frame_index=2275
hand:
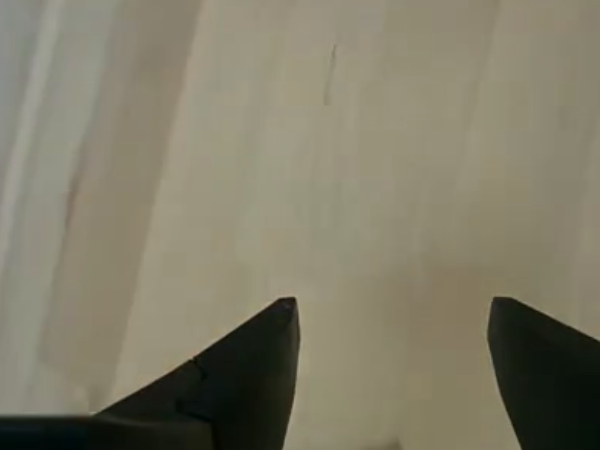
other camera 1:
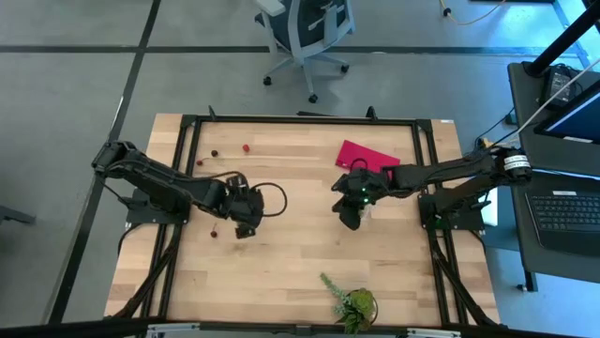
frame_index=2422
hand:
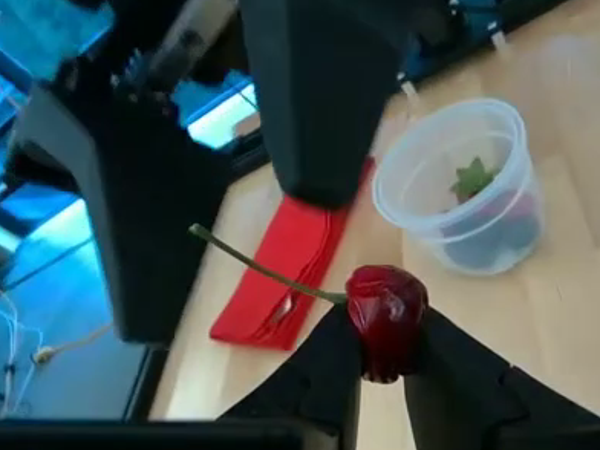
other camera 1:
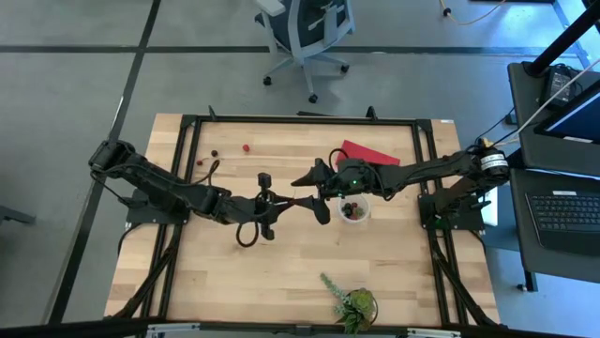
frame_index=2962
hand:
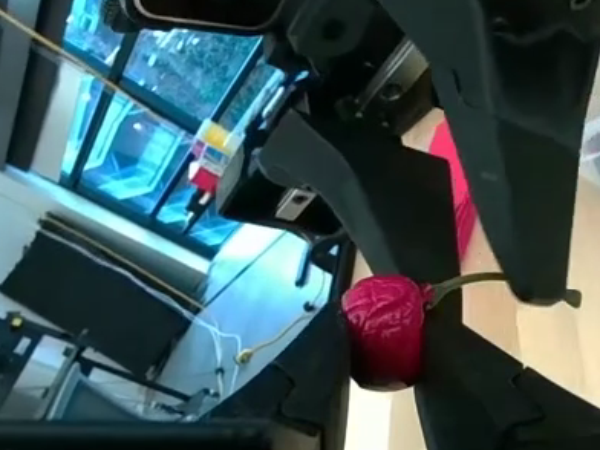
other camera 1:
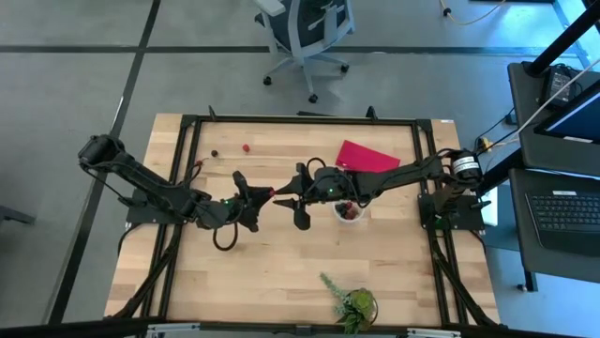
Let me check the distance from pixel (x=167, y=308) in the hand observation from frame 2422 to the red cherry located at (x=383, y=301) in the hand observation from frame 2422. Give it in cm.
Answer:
5.5 cm
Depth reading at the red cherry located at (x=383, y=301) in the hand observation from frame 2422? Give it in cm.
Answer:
9.1 cm
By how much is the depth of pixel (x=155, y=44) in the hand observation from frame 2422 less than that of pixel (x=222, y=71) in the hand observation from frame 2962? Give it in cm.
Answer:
335.6 cm
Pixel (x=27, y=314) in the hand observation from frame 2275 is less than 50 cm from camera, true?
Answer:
Yes
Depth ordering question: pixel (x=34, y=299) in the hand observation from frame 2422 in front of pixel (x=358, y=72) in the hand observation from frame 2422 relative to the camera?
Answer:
No
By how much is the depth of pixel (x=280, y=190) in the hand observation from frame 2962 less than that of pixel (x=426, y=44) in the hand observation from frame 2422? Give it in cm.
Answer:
34.0 cm
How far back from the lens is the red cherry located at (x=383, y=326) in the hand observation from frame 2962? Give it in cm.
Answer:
9.0 cm
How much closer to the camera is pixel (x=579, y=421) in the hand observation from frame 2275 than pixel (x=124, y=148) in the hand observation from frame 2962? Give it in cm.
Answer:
399.6 cm
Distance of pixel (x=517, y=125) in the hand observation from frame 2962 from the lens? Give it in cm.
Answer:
9.7 cm
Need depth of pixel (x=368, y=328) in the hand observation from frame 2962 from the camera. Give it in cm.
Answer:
9.1 cm
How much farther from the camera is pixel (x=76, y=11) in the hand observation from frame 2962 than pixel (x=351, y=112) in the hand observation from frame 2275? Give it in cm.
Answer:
314.5 cm
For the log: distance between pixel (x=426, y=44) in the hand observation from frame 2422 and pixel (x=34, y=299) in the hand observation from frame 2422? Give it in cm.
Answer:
382.6 cm
